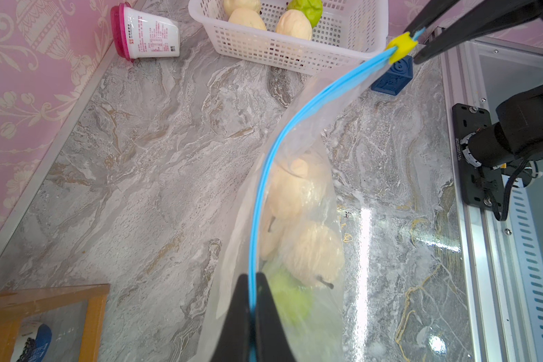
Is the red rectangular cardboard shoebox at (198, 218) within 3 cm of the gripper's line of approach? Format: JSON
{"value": null}
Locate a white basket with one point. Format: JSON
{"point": [281, 51]}
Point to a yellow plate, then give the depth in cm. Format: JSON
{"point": null, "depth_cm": null}
